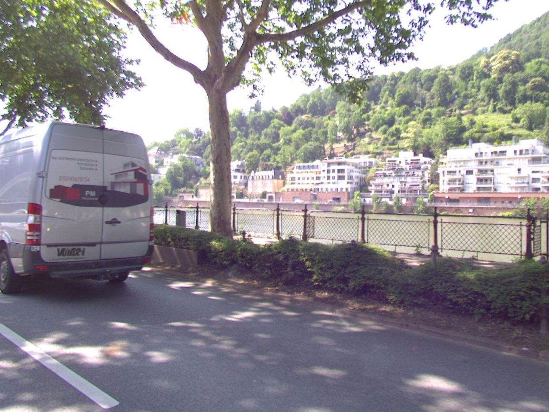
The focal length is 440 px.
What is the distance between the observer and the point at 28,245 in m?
6.25

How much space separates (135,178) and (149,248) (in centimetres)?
102

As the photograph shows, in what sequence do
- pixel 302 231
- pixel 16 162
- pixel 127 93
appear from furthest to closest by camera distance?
1. pixel 127 93
2. pixel 302 231
3. pixel 16 162

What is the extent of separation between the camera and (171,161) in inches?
276

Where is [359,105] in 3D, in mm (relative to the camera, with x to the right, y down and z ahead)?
(3706, -4213, 18687)

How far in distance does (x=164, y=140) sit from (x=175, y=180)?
0.63m

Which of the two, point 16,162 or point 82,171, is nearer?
point 82,171

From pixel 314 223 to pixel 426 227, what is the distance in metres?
3.81

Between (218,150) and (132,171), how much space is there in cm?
584

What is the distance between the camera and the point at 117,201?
6283mm

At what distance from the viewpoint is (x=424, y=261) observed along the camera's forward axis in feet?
35.4

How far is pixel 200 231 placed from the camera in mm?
10095

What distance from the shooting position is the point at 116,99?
30907 millimetres

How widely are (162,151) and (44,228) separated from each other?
77.4 inches

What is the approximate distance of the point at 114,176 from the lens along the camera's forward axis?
6.24 metres

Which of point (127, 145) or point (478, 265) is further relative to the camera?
point (478, 265)

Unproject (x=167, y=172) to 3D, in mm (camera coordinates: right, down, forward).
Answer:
(-1658, -504, 6932)

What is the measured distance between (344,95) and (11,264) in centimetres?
1515

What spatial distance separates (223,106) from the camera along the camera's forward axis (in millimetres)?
12221

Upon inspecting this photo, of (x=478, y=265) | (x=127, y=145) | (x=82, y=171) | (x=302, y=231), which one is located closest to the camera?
(x=82, y=171)

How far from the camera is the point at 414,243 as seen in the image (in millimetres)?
11898

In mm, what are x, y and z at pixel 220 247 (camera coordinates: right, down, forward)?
(-1093, 824, 9149)

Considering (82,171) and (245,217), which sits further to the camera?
(245,217)
